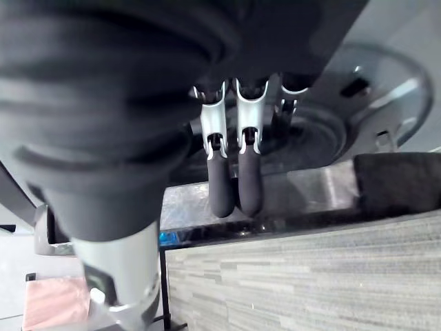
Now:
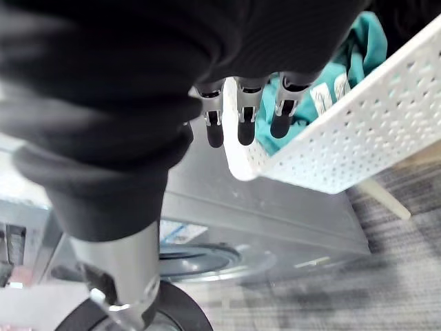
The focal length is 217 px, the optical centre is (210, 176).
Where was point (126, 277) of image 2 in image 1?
on the gripper
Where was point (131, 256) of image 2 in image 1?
on the gripper
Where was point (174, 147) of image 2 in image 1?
on the gripper
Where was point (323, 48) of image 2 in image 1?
on the gripper
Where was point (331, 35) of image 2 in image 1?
on the gripper
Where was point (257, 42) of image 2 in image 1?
on the gripper
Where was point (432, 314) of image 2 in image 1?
out of view
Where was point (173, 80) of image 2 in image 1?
on the gripper
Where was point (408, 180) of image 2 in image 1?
out of view
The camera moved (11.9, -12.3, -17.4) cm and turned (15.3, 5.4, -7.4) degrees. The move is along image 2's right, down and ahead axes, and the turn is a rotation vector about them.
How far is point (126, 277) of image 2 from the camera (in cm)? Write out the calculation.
In image 1: it moves with the camera, so can't triangulate
Depth by eye ≈ 8.8 cm
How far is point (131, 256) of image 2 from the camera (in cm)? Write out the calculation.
In image 1: it moves with the camera, so can't triangulate
Depth by eye ≈ 8.2 cm
